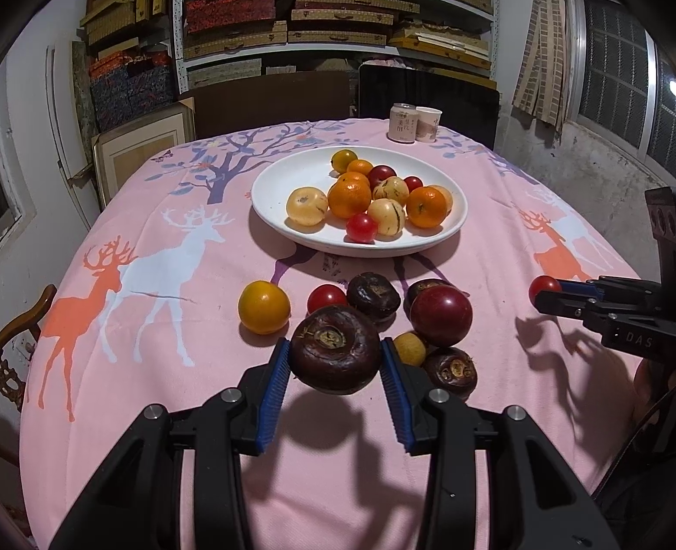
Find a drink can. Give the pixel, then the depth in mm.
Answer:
(401, 122), 518 mm

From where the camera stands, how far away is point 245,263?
0.242 meters

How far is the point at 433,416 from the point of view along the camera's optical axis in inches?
2.68

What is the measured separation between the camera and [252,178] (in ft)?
1.249

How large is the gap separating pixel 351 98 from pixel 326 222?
1.330 metres

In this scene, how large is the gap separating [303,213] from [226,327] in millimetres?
132

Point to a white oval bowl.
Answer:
(277,189)

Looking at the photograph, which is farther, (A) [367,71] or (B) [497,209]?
(A) [367,71]

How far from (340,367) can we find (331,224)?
20.2 cm

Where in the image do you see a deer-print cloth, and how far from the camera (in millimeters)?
[142, 275], 224 millimeters

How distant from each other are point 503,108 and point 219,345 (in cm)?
206.1

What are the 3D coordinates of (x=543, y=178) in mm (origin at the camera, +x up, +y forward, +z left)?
(609, 1220, -1292)

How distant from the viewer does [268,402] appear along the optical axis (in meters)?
0.074

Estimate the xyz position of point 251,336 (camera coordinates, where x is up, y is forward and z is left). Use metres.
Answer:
(-0.046, 0.189, 0.065)

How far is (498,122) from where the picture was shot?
141.7cm

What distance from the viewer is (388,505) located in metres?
0.103

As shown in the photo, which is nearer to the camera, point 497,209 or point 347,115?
point 497,209

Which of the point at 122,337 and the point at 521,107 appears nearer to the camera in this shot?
the point at 122,337

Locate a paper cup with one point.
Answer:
(428, 123)

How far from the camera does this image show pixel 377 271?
0.243 m

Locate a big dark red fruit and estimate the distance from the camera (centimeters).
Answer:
(440, 314), 15.1 centimeters

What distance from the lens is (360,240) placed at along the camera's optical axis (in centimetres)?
24.7

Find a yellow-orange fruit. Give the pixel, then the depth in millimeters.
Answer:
[263,307], 173 millimeters
